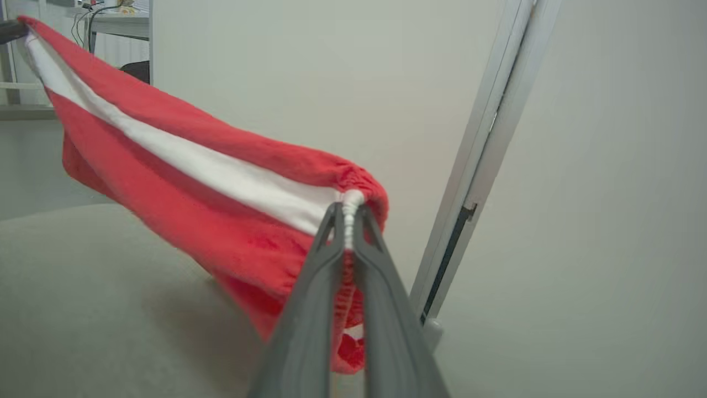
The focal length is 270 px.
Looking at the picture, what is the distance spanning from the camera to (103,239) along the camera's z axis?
0.44 metres

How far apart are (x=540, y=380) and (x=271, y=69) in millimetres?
854

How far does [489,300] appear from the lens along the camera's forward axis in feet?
1.68

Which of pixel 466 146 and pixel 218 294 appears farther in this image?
pixel 466 146

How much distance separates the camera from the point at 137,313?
318mm

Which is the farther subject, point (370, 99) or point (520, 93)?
point (370, 99)

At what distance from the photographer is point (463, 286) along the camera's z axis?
1.739 feet

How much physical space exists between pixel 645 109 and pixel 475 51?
0.26 metres

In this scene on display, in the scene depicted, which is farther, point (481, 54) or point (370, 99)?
point (370, 99)

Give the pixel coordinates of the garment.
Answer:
(181,183)

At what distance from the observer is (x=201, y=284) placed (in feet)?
1.28

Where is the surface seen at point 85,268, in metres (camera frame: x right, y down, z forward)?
(-0.371, 0.102, 0.362)

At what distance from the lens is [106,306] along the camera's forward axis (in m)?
0.32

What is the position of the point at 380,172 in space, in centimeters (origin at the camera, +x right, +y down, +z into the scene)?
(5.8, -4.9, 56.3)

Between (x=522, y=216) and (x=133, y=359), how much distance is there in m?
0.56

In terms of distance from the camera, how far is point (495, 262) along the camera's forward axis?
0.50 meters

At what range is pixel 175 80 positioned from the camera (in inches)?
32.07

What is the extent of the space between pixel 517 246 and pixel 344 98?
0.43 meters
